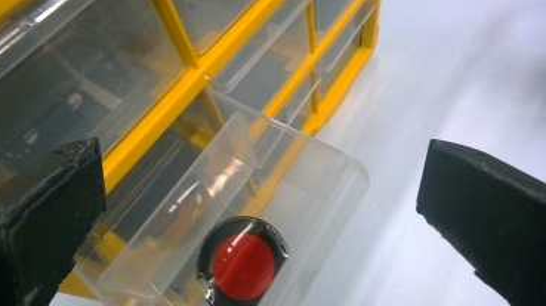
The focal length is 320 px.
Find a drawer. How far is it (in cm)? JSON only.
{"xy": [56, 82], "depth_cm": 13.0}
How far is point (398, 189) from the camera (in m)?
0.333
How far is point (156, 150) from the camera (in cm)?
20.4
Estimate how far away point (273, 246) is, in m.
0.205
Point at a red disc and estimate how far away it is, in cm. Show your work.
Pixel: (244, 265)
Endpoints: (213, 266), (274, 266)
Apparent span = 274 - 213 = 61 px
Physical span ≈ 3.8 cm
Depth = focal length * physical span / apparent span = 320 * 3.8 / 61 = 19.9 cm
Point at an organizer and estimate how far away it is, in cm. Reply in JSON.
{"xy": [256, 187], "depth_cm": 22.8}
